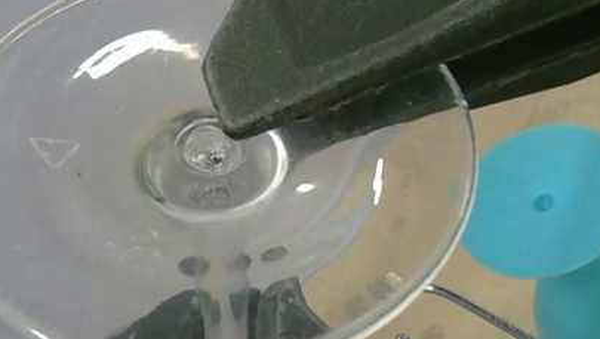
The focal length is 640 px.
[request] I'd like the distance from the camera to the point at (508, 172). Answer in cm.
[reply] 28.4
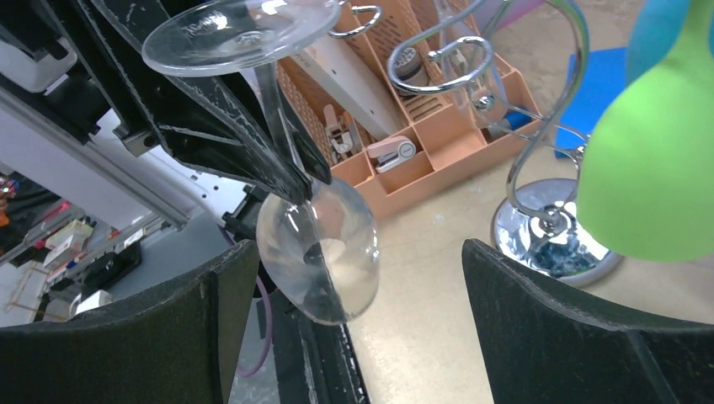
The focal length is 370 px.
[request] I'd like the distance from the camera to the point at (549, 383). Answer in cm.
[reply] 8.1
